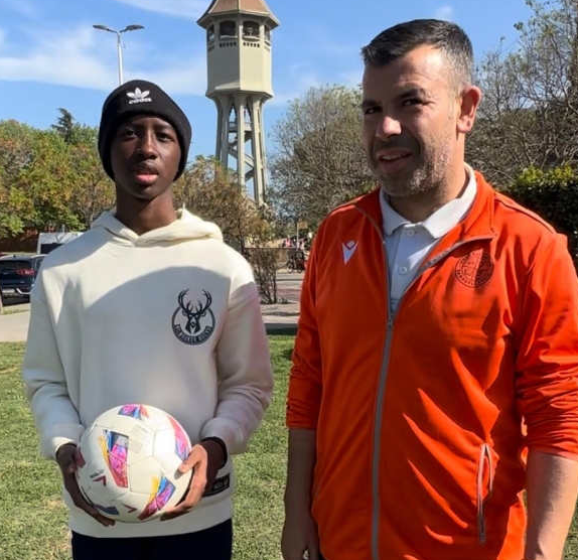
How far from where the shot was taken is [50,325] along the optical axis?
2117 mm

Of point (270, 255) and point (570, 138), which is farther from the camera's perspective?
point (270, 255)

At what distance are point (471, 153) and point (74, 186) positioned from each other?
15957mm

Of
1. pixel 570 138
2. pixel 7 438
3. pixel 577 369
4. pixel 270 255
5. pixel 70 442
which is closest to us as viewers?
pixel 577 369

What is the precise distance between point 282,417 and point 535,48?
955 cm

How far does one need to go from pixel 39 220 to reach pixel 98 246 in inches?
1543

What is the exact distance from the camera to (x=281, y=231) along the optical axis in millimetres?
22500

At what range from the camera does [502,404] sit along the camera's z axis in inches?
70.3

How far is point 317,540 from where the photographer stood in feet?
6.77

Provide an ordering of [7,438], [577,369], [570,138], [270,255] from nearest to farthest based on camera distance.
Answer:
[577,369], [7,438], [570,138], [270,255]

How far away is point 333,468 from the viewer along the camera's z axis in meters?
1.97

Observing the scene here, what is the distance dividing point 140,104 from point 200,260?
0.57m

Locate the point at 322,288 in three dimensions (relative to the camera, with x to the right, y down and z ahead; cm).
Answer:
(11, 3, 206)

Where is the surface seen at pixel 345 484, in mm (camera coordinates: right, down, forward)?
(171, 621, 1926)

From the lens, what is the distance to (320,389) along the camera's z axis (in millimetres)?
2152

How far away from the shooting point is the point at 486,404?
5.79 feet

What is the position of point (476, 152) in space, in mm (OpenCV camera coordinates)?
(3942, -2684, 13268)

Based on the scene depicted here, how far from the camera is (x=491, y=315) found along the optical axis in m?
1.73

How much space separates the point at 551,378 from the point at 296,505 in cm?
92

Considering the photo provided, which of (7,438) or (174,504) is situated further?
(7,438)

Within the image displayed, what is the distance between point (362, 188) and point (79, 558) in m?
14.1

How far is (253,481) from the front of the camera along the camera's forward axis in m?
5.04

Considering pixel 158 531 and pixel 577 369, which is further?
pixel 158 531
